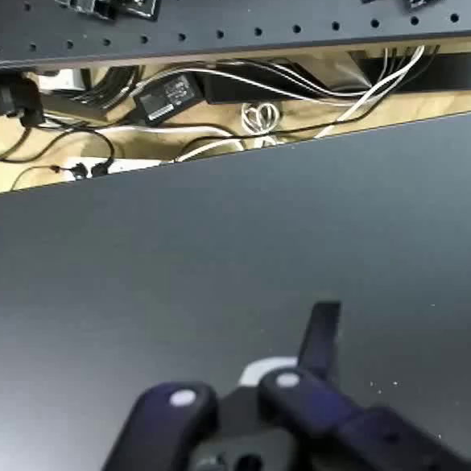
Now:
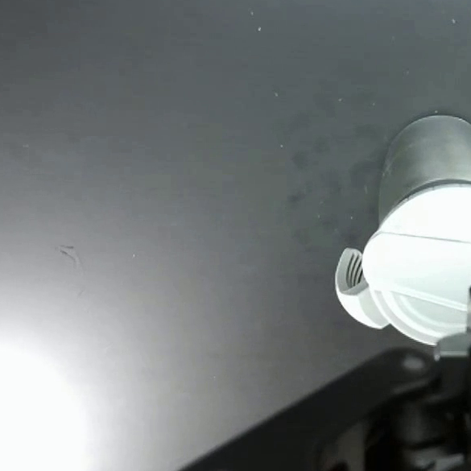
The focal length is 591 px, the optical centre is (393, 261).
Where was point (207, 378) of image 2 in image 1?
out of view
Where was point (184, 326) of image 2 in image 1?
out of view
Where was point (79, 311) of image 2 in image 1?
out of view
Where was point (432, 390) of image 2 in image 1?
on the gripper
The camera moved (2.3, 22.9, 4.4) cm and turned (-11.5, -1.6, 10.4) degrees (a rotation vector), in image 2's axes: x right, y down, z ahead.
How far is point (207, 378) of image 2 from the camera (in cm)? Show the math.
Match in image 1: out of view, so can't triangulate
Depth ≈ 61.3 cm
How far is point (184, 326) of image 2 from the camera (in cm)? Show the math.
Match in image 1: out of view, so can't triangulate
Depth ≈ 59.1 cm
